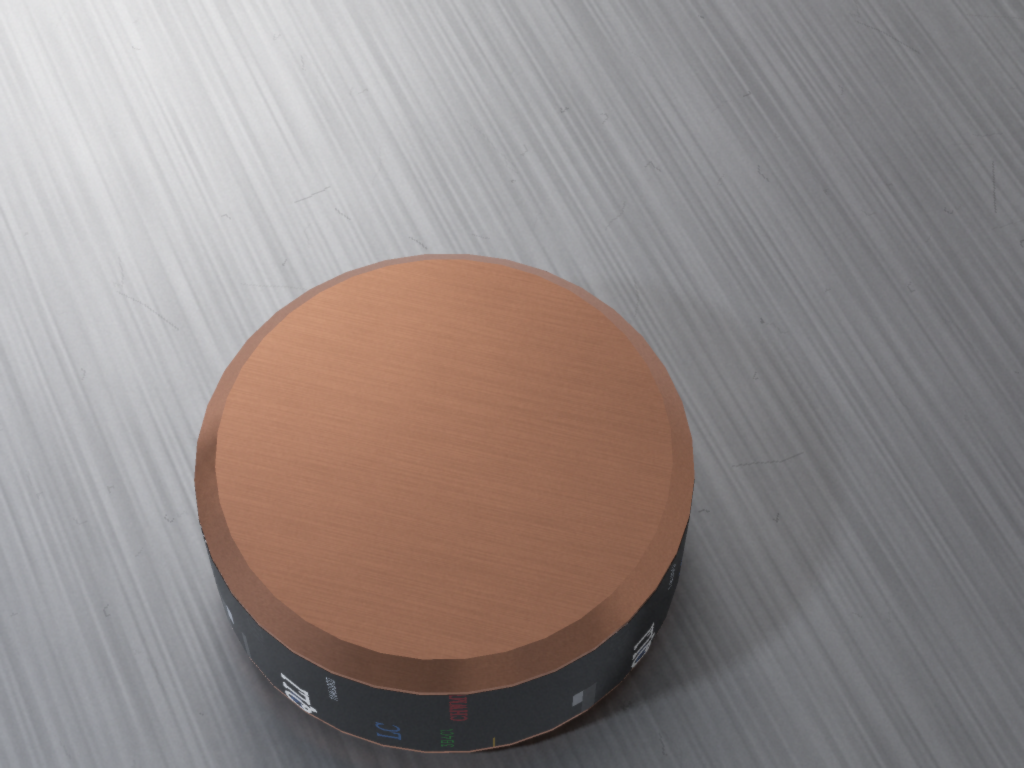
**Question:** Give me the range from the camera to the can located at (445, 500). No need to be exact.
**Answer:** 336 mm

**Question:** How far is the spot at (580, 661) from me, looking through this camera? No need to be exact.
**Answer:** 329 mm

**Question:** How far is the spot at (165, 38) from me, looking through this camera? No need to be exact.
**Answer:** 432 mm

**Question:** Depth-wise, the spot at (378, 526) or the spot at (343, 266): which comes first?
**Answer:** the spot at (378, 526)

**Question:** How far do you reckon the can located at (445, 500) is from the spot at (165, 38)? No need to be exact.
**Answer:** 148 mm

**Question:** Next, the distance between the spot at (454, 308) and the spot at (580, 661). No need to be exact.
**Answer:** 68 mm

